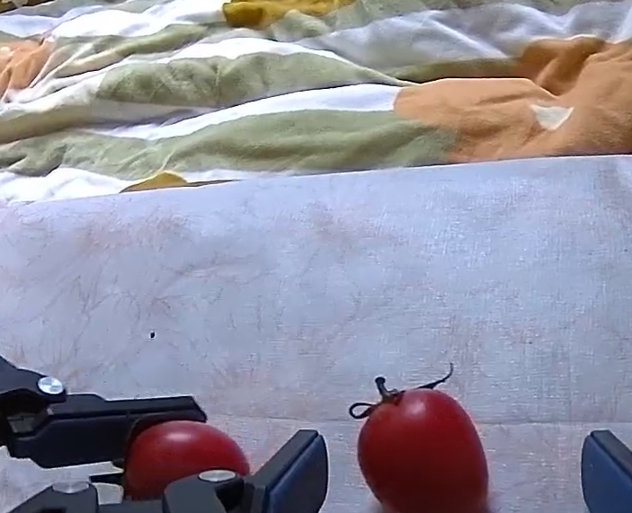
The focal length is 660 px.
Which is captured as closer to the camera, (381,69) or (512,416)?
(512,416)

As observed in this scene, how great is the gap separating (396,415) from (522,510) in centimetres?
4.0

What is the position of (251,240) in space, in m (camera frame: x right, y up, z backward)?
(-0.025, 0.006, -0.261)

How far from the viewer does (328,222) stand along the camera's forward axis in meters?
0.26

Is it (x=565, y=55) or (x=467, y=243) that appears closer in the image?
(x=467, y=243)

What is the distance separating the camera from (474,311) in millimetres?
203

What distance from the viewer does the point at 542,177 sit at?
0.24 meters

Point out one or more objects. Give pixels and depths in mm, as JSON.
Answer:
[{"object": "white cloth", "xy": [620, 290], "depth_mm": 191}, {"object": "oval tomato", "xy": [424, 471], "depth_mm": 148}]

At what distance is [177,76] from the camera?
2.598ft

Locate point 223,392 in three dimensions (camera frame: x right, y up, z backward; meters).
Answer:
(-0.030, -0.042, -0.210)

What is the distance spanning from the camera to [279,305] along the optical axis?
0.23 meters

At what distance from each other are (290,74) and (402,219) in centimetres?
52.4

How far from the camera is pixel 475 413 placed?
0.18 meters

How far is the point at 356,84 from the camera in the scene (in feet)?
2.17

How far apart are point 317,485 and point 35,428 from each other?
7.7 cm

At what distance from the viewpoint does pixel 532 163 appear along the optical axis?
251 mm

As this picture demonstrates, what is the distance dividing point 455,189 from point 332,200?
0.160ft

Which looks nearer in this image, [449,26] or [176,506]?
[176,506]
